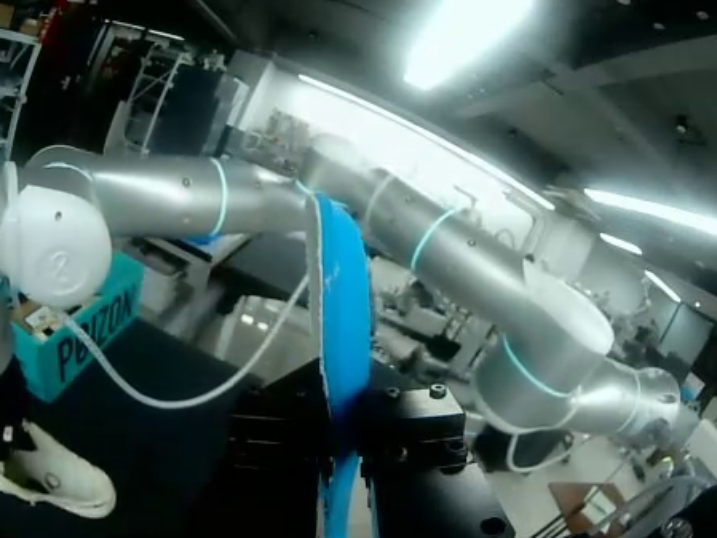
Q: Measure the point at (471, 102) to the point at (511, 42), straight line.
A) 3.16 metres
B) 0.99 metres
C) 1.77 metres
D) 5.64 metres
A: C
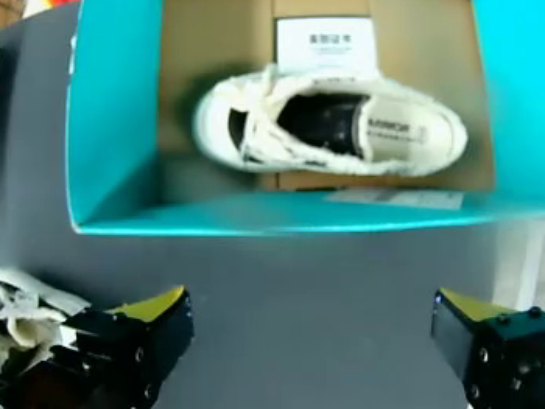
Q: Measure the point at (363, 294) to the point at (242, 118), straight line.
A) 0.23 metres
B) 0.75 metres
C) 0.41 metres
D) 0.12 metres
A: A
